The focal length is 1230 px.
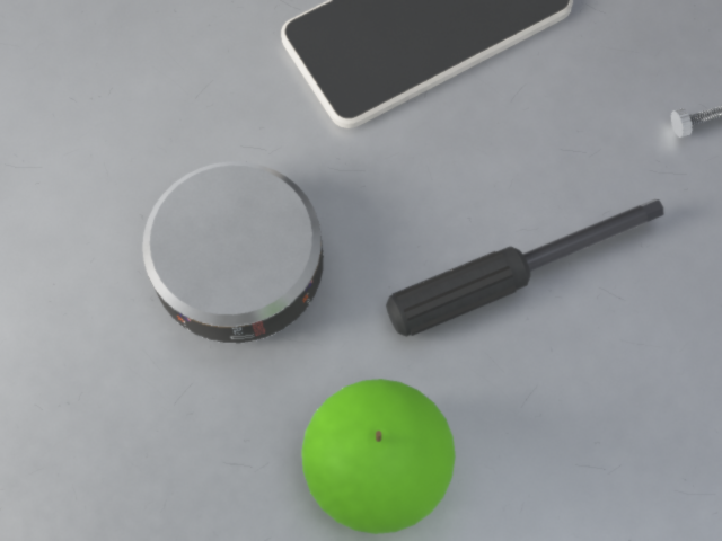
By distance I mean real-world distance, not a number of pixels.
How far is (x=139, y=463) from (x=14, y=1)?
0.881 ft

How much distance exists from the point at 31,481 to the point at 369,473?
170 mm

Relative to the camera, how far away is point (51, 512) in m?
0.57

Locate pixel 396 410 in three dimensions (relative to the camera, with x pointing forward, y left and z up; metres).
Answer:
(0.528, -0.015, -0.060)

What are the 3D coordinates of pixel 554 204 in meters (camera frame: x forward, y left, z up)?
(0.628, -0.099, 0.034)

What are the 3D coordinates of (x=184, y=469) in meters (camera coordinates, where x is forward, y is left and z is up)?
(0.582, 0.083, -0.094)

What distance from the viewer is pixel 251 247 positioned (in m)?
0.58

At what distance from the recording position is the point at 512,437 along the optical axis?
1.919 ft

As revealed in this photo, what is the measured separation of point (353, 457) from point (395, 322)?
91 mm

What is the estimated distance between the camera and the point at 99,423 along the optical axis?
590 millimetres

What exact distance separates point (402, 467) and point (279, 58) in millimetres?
251

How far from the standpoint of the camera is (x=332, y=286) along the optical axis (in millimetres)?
614

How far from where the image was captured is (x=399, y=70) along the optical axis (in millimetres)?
648

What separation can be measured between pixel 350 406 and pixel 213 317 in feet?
0.28

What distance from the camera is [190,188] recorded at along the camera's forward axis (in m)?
0.59

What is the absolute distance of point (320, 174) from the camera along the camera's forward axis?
636 mm

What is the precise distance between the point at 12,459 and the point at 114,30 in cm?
23.6

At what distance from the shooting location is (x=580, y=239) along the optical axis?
604 mm
